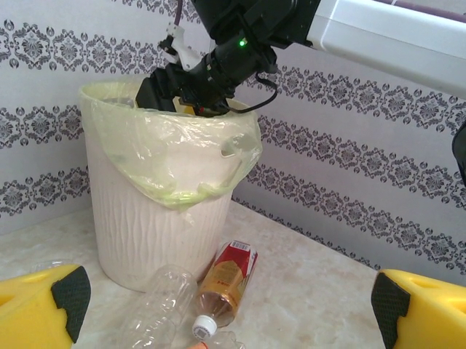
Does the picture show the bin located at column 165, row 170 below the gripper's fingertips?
no
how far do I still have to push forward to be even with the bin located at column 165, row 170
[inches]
9.8
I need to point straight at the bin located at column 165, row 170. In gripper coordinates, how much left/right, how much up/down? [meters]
left 0.079, down 0.075
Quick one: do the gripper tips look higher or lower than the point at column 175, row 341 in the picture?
higher
